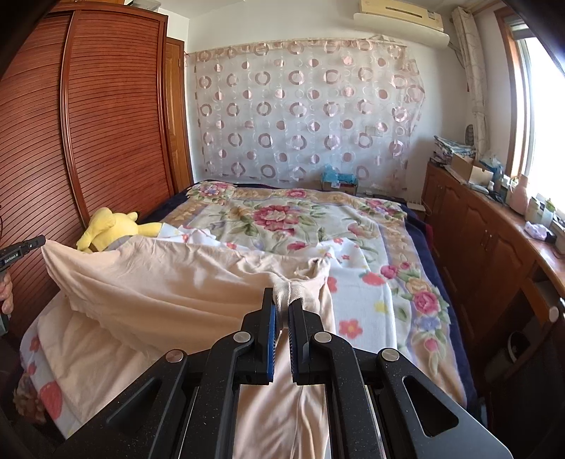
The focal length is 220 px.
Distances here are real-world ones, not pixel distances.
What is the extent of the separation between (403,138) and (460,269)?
1.19m

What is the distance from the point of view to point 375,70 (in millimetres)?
1301

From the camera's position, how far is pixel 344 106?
5.140 ft

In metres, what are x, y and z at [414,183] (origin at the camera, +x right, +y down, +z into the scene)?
(1.260, -0.543, 1.742)

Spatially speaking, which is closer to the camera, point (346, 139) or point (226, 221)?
point (226, 221)

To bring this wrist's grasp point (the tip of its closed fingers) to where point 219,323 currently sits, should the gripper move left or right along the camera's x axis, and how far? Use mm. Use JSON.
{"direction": "left", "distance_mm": 59}

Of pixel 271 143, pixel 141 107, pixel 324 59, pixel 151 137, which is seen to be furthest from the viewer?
pixel 271 143

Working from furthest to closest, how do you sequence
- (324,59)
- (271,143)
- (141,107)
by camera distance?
(271,143) > (324,59) > (141,107)

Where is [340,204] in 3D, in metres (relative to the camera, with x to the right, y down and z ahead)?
(0.349, -0.208, 1.238)

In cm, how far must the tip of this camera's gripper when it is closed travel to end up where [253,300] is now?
8.7

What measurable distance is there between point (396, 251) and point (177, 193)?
136.3 cm

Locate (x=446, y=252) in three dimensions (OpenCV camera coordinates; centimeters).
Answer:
(120.9, 8.7, 125.8)

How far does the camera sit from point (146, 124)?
95.7cm

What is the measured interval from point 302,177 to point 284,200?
81.4 cm

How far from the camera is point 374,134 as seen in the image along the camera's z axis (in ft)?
5.31

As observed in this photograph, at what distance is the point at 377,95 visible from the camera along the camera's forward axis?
4.669 feet

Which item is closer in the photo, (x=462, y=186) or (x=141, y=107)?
(x=141, y=107)

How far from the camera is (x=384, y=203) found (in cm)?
125.9

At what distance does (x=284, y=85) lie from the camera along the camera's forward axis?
5.161 feet

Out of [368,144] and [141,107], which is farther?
[368,144]

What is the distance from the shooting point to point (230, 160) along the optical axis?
6.787 ft

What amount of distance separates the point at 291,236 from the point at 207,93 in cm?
181.2

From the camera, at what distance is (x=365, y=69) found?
4.338ft

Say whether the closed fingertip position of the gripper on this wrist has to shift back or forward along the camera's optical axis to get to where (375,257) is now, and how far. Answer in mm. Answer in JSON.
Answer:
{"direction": "forward", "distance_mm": 704}

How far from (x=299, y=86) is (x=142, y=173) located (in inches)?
57.11

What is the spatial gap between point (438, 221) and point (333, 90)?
55.40 inches

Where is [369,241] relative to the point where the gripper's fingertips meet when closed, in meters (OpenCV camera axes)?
(0.395, -0.032, 0.801)
